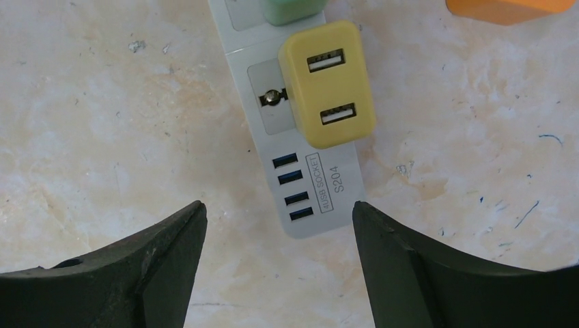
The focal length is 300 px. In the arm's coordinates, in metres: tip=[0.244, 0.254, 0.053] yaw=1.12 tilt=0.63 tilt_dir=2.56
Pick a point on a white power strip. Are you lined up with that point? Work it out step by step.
White power strip: at (318, 172)
Spot straight below the gripper: (280, 201)
Error right in the image ≈ 0.020 m
Error up in the image ≈ 0.015 m
Image right, in the arm's axes = (cos(yaw), sin(yaw)) = (cos(1.12), sin(1.12)) = (0.436, 0.900)
Image up, in the arm's axes = (-sin(yaw), cos(yaw)) = (-0.900, 0.436)
Move = error right × image right + error up × image up = 0.020 × (0.436, 0.900) + 0.015 × (-0.900, 0.436) = (-0.005, 0.025) m
Target = tip + move = (0.244, 0.254) + (-0.005, 0.025) = (0.239, 0.279) m
Length of the move = √((-0.005)² + 0.025²) = 0.025 m
Lined up (within 0.02 m)? 0.025 ≥ 0.02, so no
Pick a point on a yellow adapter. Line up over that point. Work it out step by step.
Yellow adapter: at (322, 64)
Spot straight below the gripper: (280, 201)
Error right in the image ≈ 0.010 m
Error up in the image ≈ 0.065 m
Image right, in the arm's axes = (cos(yaw), sin(yaw)) = (cos(1.12), sin(1.12)) = (0.436, 0.900)
Image up, in the arm's axes = (-sin(yaw), cos(yaw)) = (-0.900, 0.436)
Move = error right × image right + error up × image up = 0.010 × (0.436, 0.900) + 0.065 × (-0.900, 0.436) = (-0.054, 0.037) m
Target = tip + move = (0.244, 0.254) + (-0.054, 0.037) = (0.190, 0.291) m
Length of the move = √((-0.054)² + 0.037²) = 0.065 m
Already lined up (within 0.02 m)? 0.065 ≥ 0.02, so no
